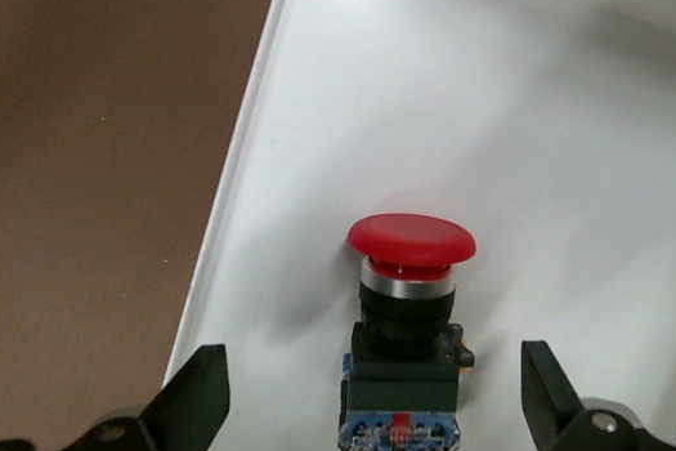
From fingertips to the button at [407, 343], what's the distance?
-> 2.5 centimeters
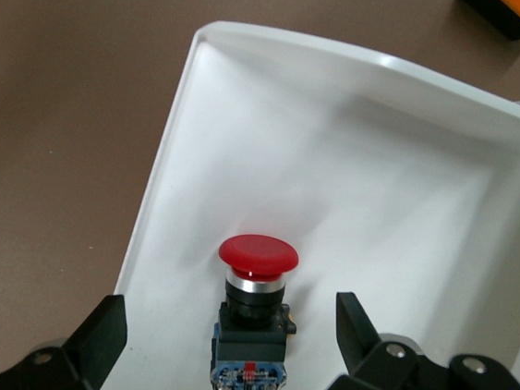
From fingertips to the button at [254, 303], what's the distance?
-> 1.1 centimeters
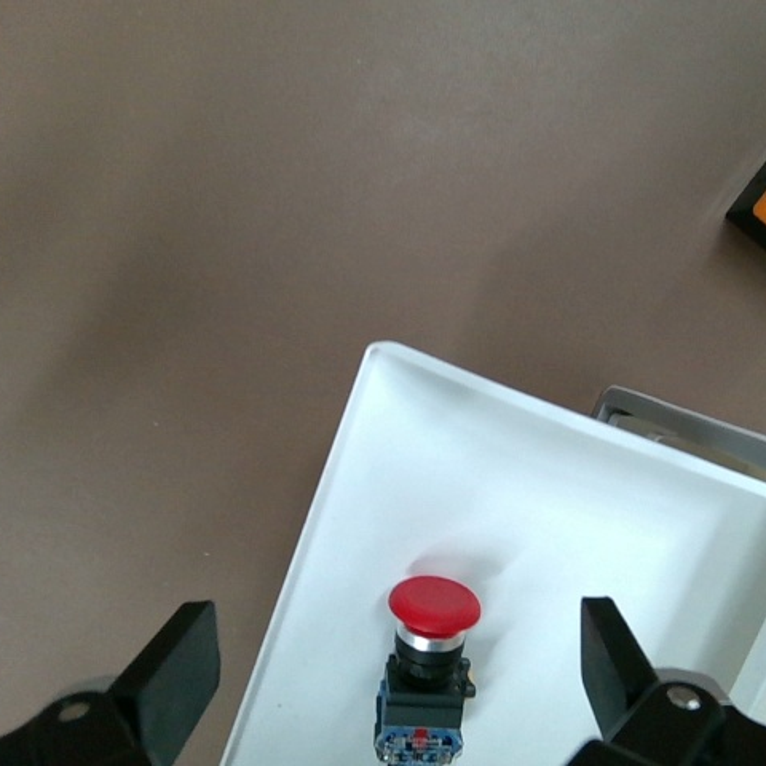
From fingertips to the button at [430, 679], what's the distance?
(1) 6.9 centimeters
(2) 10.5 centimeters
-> (2)
